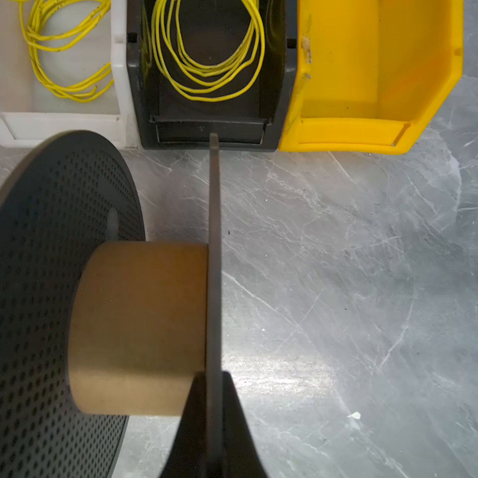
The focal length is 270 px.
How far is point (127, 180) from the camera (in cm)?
16.7
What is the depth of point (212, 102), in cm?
24.6
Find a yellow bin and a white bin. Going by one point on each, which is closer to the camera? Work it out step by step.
Yellow bin: pixel (380, 62), depth: about 26.8 cm
White bin: pixel (8, 115), depth: about 21.6 cm
Compare the depths: 21.6 < 26.8
Closer to the camera: white bin
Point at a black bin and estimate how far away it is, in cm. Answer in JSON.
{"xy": [178, 122], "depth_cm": 22.0}
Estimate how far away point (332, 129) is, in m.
0.229
